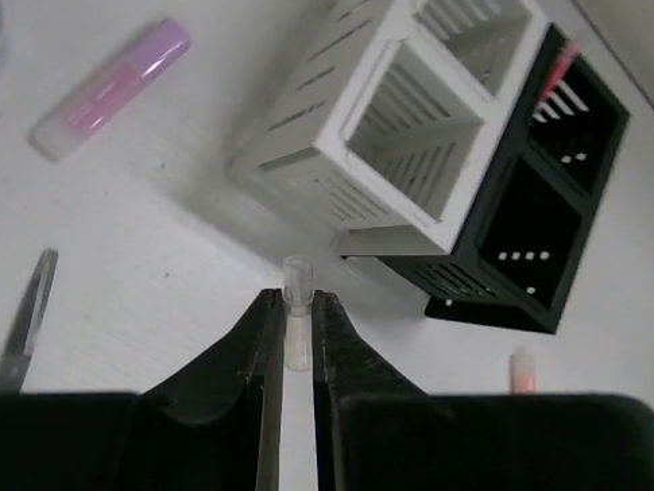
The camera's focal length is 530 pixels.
Relative to the camera, is the white organizer at 406,132 nearer than the slim whitish pen at 295,282?
Answer: no
Relative to the camera, is the surface at 425,383 nearer than the pink highlighter at 113,87?
Answer: no
Relative to the camera, is the surface at 247,439 nearer than the surface at 6,16?
Answer: yes
Relative to the camera, is the surface at 104,46 nearer than the surface at 258,416?
Answer: no
What's the range from the camera to the surface at 411,122 in cm? A rough figure will do.
Answer: 36cm
What's the camera depth reading for the surface at 225,246 in cm? A rough figure will do.
Answer: 37cm
Estimate, in the real 3D scene, the distance from the slim whitish pen at 295,282 to the pink highlighter at 113,87. (in cm) A rough figure will do.
Answer: 25cm
How far are the surface at 258,416 and the white organizer at 406,132 from each other in cm? A rough figure will do.
Answer: 33cm
